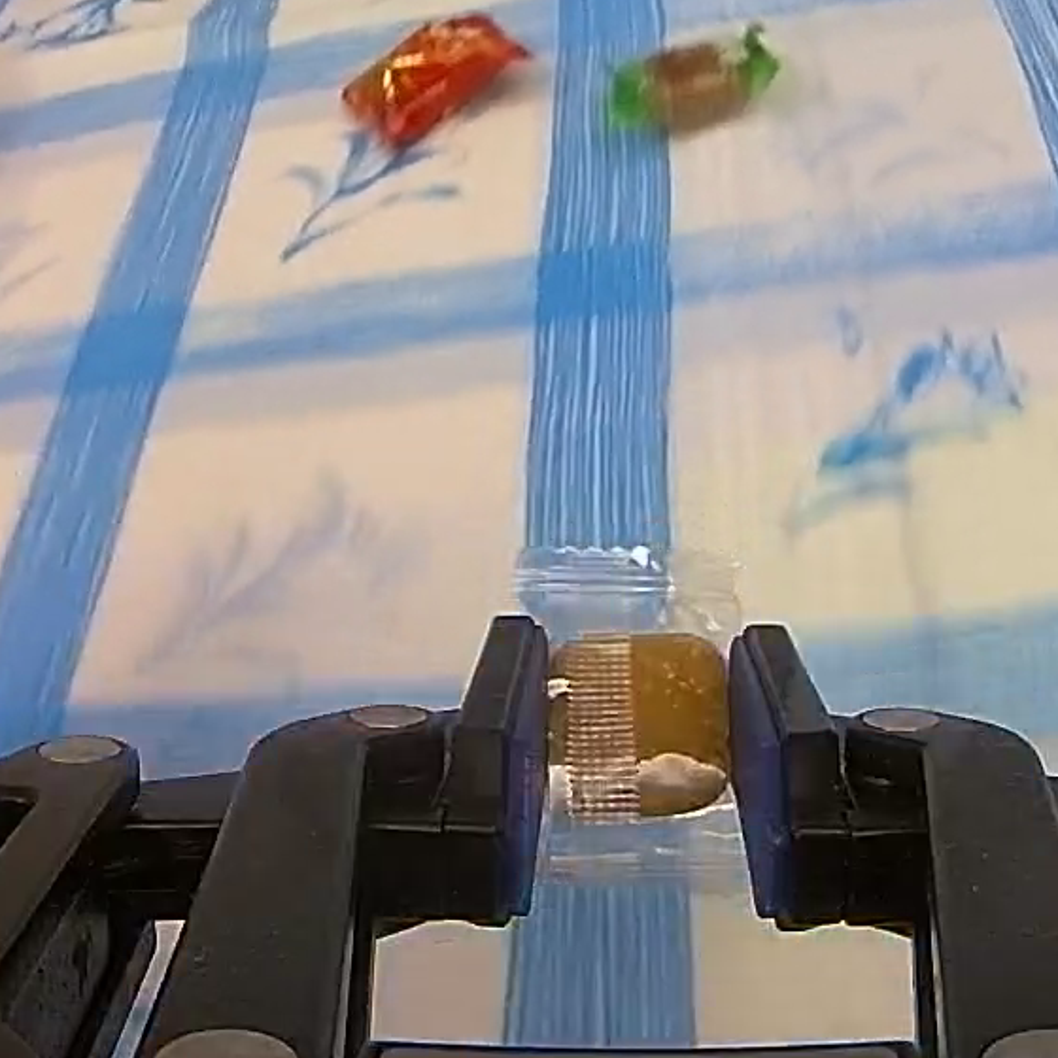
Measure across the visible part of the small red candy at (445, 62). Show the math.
Real size ≈ 4.5 cm
Edge pixels: (366, 125), (497, 22)
Size in the image = sqrt((497 - 366)^2 + (125 - 22)^2) = 167 px
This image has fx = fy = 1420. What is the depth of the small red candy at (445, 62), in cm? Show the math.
Depth = focal length * real size / size in the image = 1420 * 4.5 / 167 = 38.3 cm
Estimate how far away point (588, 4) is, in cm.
39.1
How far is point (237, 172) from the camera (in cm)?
36.8
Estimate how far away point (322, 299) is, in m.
0.322
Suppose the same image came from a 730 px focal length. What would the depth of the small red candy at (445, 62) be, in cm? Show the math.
Depth = focal length * real size / size in the image = 730 * 4.5 / 167 = 19.7 cm
